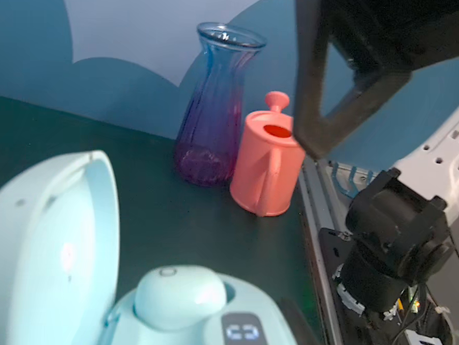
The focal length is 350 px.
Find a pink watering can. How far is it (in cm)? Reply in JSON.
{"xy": [270, 155], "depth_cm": 47.5}
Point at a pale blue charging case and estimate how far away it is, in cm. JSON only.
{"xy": [14, 291], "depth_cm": 6.8}
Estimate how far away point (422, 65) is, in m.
0.16
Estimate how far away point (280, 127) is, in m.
0.51
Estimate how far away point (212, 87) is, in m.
0.51
